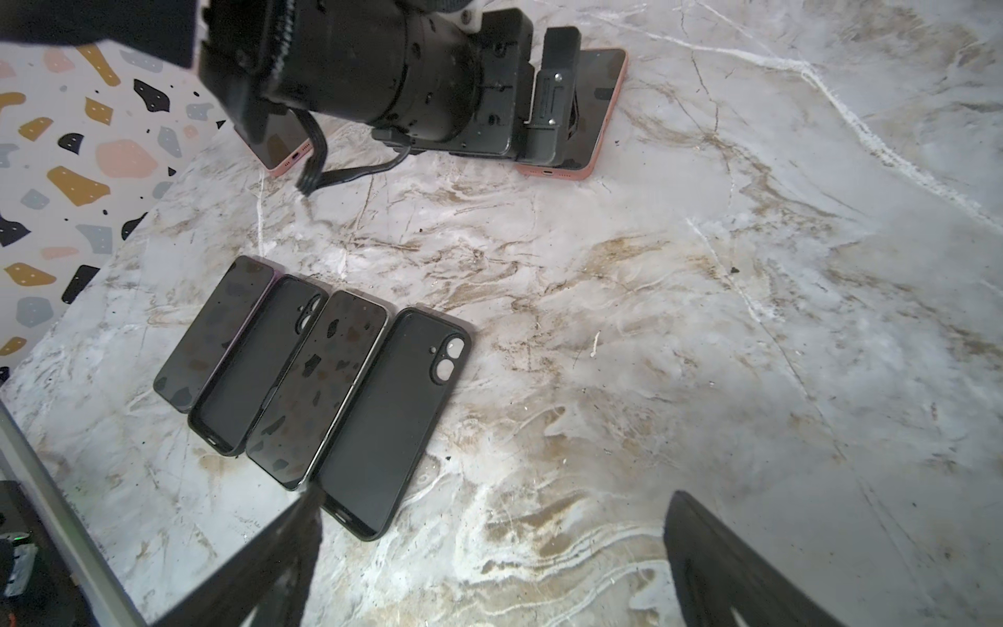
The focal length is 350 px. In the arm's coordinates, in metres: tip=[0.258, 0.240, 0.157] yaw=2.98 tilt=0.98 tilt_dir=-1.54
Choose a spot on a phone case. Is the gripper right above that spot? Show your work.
Phone case: at (224, 414)
Where the gripper would land: (554, 509)
Error right in the image ≈ -0.282 m
Error up in the image ≈ 0.072 m
Image right, in the arm's axes = (cos(yaw), sin(yaw)) = (cos(2.98), sin(2.98)) = (-0.987, 0.161)
Image up, in the arm's axes = (-sin(yaw), cos(yaw)) = (-0.161, -0.987)
Move = error right · image right + error up · image up = -0.282 · (-0.987, 0.161) + 0.072 · (-0.161, -0.987) = (0.267, -0.116) m
Target = tip + move = (0.258, 0.240) + (0.267, -0.116) = (0.525, 0.124) m
Length of the move = √(0.267² + (-0.116)²) = 0.291 m
Lined up (within 0.02 m)? 0.291 ≥ 0.02, so no
